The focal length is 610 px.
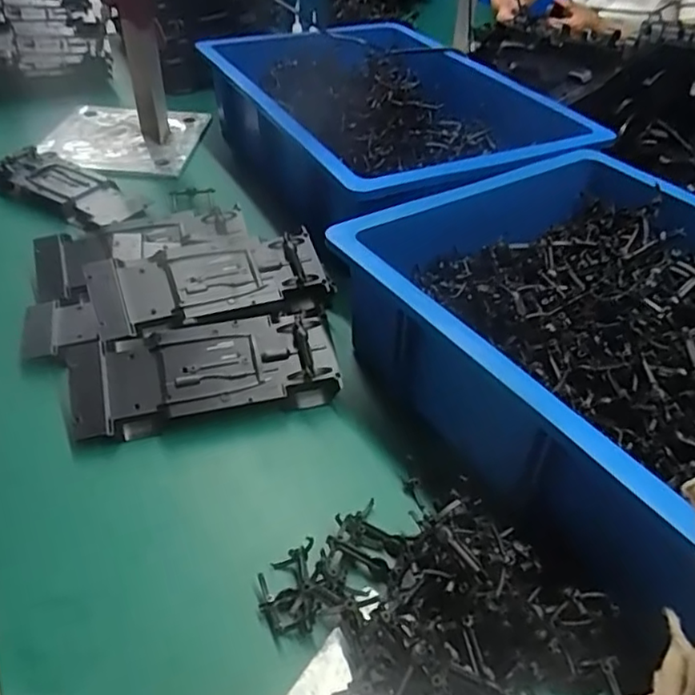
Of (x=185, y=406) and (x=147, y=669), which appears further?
(x=185, y=406)

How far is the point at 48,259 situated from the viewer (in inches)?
22.75

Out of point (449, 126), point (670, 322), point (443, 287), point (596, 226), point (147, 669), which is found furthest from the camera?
point (449, 126)

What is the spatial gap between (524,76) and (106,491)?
0.669 meters

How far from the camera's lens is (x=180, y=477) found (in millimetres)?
430

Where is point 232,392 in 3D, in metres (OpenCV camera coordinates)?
(-0.085, 0.033, 0.452)

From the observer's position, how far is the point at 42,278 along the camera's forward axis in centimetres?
58.0

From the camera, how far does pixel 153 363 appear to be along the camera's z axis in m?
0.458

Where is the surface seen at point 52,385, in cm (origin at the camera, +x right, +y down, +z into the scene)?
(-23.3, 3.0, 48.4)

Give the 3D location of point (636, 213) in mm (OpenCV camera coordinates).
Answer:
(254, -118, 539)

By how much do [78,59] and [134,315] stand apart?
70.9cm

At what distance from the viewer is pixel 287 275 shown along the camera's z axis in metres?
0.542

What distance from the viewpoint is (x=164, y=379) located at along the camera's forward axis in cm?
45.1

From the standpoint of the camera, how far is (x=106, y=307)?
49.6 cm

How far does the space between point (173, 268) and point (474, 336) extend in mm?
273

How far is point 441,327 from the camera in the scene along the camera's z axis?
38.1 cm

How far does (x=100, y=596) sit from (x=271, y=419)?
0.165 meters

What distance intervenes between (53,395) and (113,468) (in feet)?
0.294

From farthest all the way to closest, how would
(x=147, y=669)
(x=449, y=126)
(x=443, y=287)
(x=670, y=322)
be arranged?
1. (x=449, y=126)
2. (x=443, y=287)
3. (x=670, y=322)
4. (x=147, y=669)

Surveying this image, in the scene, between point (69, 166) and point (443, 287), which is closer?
point (443, 287)

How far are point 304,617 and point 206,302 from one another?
270mm

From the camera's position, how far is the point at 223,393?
0.451m

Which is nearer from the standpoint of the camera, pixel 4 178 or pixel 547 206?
pixel 547 206
